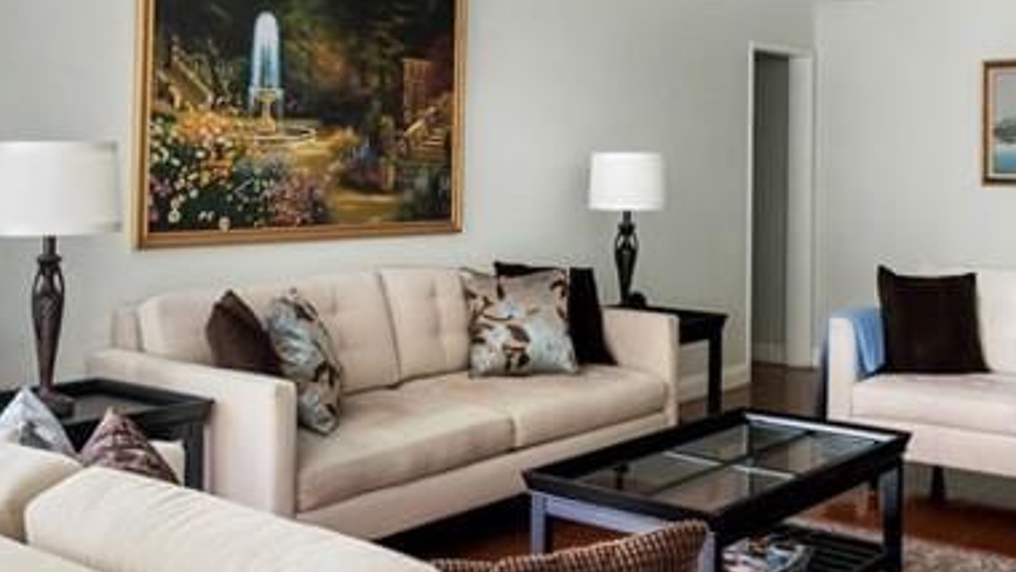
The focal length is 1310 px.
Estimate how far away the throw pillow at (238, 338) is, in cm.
404.7
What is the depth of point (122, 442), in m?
2.293
